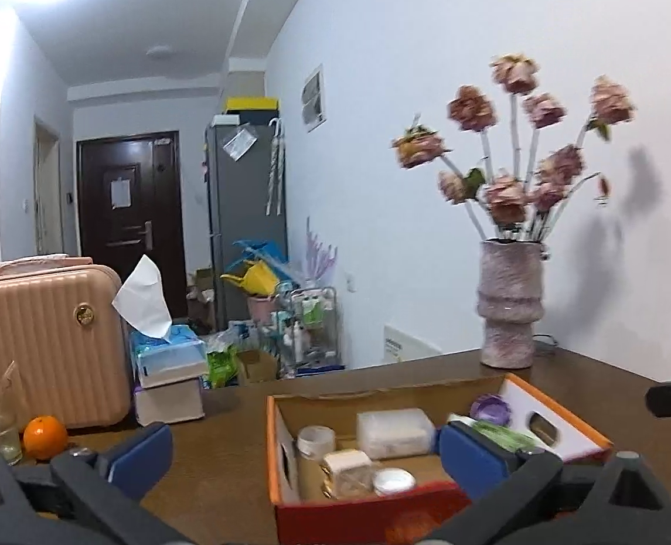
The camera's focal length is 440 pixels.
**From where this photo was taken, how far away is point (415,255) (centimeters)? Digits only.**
154.3

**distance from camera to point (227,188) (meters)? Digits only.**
3.084

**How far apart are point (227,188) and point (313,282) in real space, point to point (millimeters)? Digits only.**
1013

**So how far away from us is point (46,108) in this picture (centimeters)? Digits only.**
306.7

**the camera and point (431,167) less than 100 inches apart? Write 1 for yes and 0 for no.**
1

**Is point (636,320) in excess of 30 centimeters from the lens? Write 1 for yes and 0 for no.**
1

